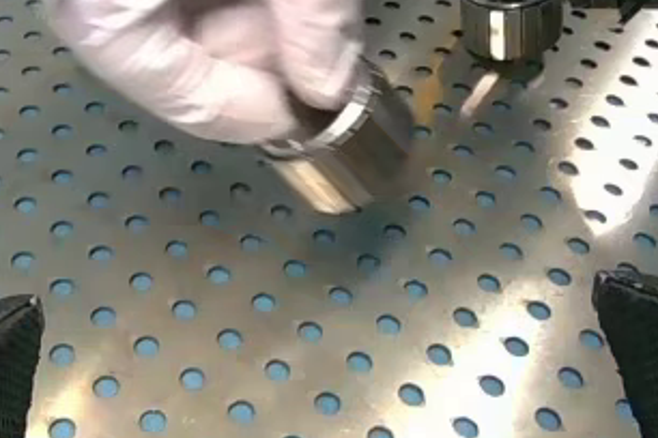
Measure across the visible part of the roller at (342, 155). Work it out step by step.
Real size ≈ 3.7 cm
Opposite edges: (298, 192), (407, 104)
Apparent size = √((407 − 298)² + (192 − 104)²) = 140 px
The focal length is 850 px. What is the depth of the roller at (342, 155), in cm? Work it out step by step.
Depth = focal length × real size / apparent size = 850 × 3.7 / 140 = 22.5 cm
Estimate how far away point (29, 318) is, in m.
0.101
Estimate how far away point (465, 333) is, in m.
0.227
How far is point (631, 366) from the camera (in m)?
0.098
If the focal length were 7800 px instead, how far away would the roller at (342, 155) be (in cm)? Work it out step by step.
Depth = focal length × real size / apparent size = 7800 × 3.7 / 140 = 206.1 cm
